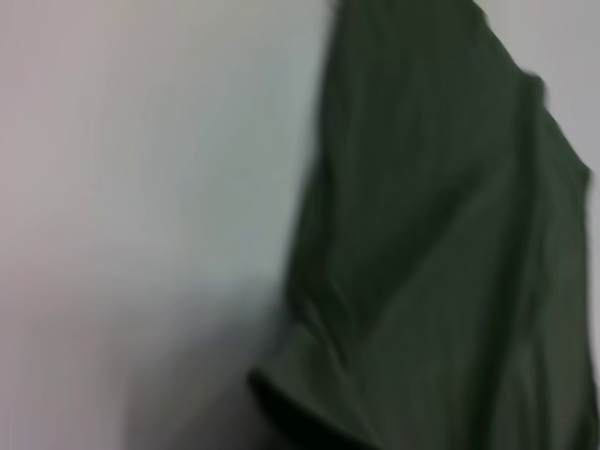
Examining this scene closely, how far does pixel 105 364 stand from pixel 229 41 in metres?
0.18

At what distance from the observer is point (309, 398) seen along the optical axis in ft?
0.95

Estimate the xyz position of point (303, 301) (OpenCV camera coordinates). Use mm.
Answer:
(6, 40, 314)

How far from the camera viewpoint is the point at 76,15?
24.7 centimetres

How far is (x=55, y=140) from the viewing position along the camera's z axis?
0.747 ft

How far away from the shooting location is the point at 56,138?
0.23 metres

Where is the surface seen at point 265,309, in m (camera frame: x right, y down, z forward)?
(-0.014, 0.042, 0.294)

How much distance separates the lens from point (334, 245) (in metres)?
0.34

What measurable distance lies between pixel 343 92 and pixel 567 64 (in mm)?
573

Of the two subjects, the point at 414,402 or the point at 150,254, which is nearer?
the point at 150,254

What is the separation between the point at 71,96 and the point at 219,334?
4.85 inches

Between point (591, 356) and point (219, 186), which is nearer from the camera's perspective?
point (219, 186)

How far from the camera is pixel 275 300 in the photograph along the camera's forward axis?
11.82 inches

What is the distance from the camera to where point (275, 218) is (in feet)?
1.03

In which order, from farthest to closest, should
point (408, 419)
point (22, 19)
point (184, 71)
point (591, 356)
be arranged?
1. point (591, 356)
2. point (408, 419)
3. point (184, 71)
4. point (22, 19)

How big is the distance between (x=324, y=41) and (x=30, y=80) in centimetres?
20.9

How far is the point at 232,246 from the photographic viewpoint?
11.26 inches

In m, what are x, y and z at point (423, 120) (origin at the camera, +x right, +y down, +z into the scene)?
(0.103, -0.087, 0.456)

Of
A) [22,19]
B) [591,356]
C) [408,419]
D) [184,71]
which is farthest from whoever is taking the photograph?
[591,356]

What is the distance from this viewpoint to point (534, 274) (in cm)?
54.4

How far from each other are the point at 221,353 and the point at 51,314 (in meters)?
0.08

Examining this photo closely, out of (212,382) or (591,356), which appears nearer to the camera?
(212,382)

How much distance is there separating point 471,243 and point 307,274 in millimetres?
205
